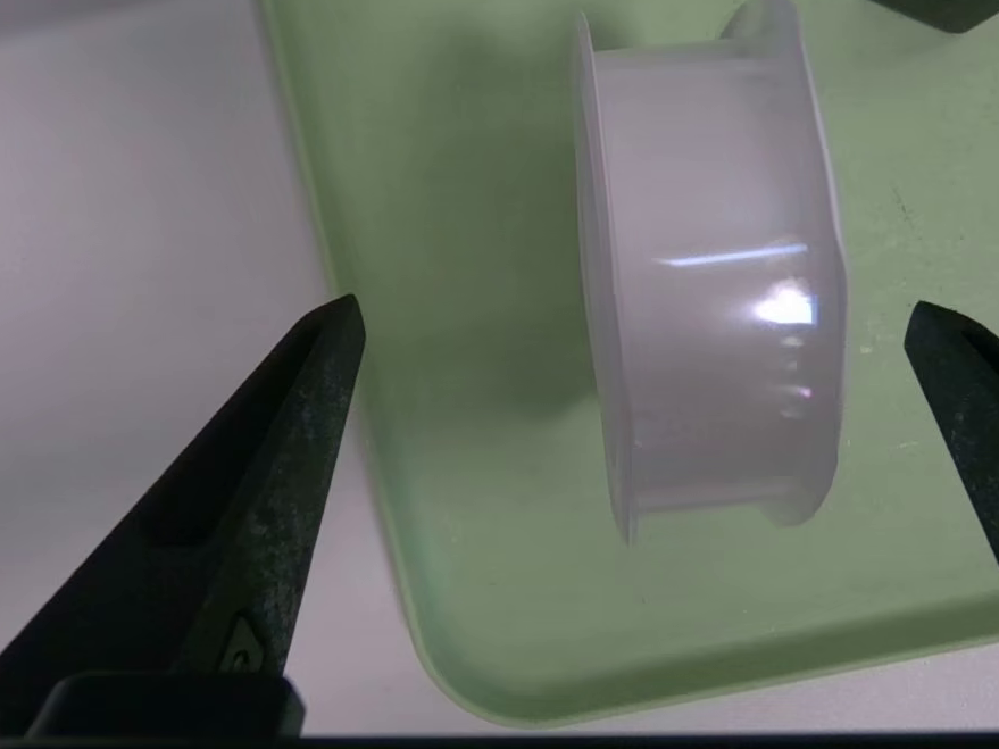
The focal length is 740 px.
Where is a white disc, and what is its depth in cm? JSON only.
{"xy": [708, 273], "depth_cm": 10.6}
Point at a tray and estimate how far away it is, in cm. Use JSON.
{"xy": [486, 567], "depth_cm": 21.5}
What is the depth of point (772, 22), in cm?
11.9
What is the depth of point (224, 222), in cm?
21.0
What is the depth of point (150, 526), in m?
0.076
